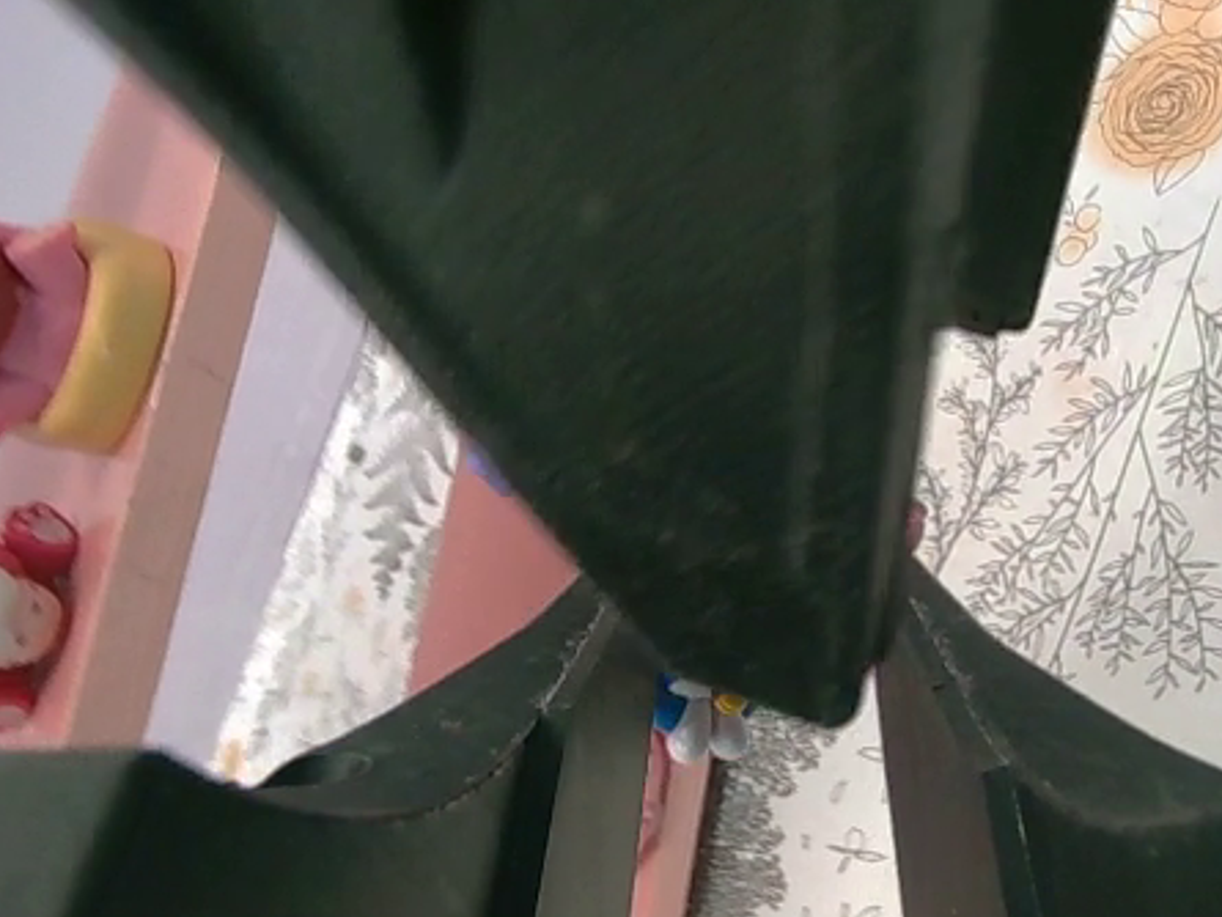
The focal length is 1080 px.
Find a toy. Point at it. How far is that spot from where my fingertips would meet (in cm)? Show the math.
Where the fingertips would meet: pixel (764, 571), depth ≈ 14.9 cm
Toy: pixel (42, 322), depth ≈ 22.1 cm
Ahead = object depth - fingertip depth = 22.1 - 14.9 = 7.2 cm
Right of the fingertips ≈ -15.1 cm
Down from the fingertips ≈ -4.3 cm
Straight-line distance = sqrt(ahead^2 + right^2 + down^2) = sqrt(7.2^2 + (-15.1)^2 + (-4.3)^2) = 17.3 cm
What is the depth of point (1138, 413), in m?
0.282
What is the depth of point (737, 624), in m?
0.061
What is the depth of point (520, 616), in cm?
41.0
